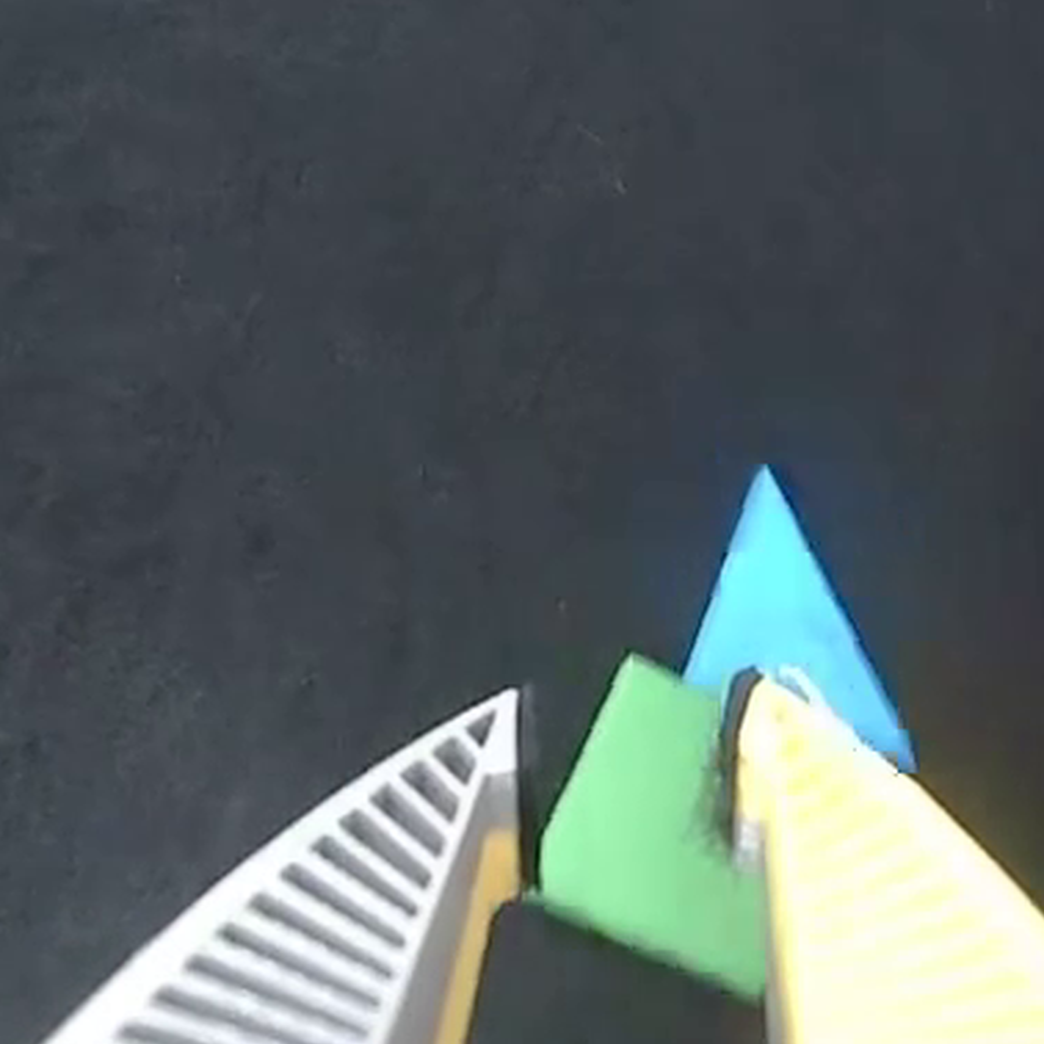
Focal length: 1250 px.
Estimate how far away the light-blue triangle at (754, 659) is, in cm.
18.4
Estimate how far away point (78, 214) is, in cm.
19.3
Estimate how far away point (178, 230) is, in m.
0.193
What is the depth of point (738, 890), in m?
0.169
